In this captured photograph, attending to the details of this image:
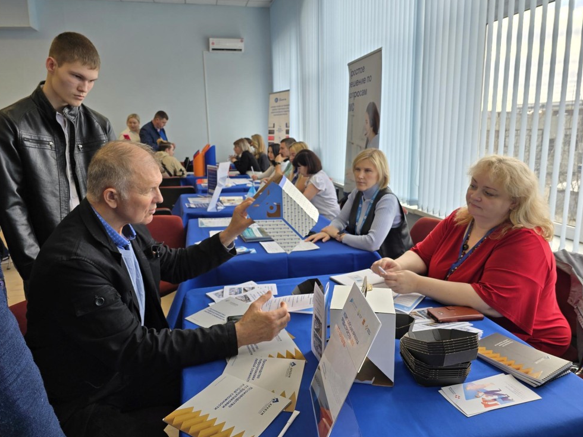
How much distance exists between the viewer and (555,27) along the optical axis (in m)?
2.07

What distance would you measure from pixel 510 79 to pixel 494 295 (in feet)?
5.51

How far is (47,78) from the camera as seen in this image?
1846 mm

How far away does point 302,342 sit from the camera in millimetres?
1172

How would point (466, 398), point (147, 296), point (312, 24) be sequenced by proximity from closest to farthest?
point (466, 398), point (147, 296), point (312, 24)

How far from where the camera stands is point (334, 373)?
75cm

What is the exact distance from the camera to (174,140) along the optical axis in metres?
8.55

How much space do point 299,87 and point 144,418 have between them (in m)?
6.67

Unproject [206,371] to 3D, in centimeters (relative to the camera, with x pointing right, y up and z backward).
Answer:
(-23, -41, -104)

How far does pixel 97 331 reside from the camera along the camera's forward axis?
1015mm

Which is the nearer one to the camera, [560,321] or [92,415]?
[92,415]

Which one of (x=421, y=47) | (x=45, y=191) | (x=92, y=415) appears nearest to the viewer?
(x=92, y=415)

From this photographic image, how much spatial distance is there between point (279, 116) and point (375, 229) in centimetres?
598

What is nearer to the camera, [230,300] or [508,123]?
[230,300]

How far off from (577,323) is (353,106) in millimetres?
3496

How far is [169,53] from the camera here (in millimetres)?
8292

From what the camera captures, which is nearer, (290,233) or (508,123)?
(290,233)

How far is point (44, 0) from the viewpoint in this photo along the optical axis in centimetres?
742

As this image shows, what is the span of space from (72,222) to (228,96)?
821cm

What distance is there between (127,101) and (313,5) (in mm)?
4547

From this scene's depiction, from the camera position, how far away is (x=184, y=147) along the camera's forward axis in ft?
28.5

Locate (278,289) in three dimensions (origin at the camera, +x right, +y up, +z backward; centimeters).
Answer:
(-6, -29, -158)

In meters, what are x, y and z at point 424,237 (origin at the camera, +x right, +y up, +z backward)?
(0.82, -0.12, -2.38)
